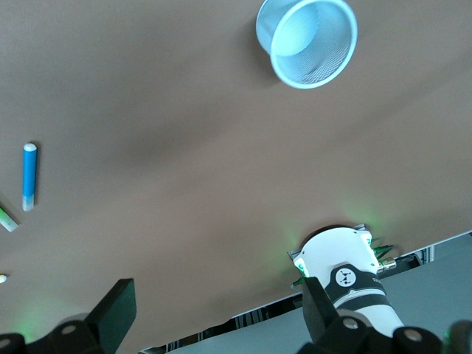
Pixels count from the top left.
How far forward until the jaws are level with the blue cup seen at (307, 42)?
23.0 centimeters ahead.

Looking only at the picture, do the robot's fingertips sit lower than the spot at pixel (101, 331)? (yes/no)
No.

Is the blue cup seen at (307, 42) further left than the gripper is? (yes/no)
no

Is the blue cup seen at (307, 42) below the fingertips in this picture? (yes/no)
No.

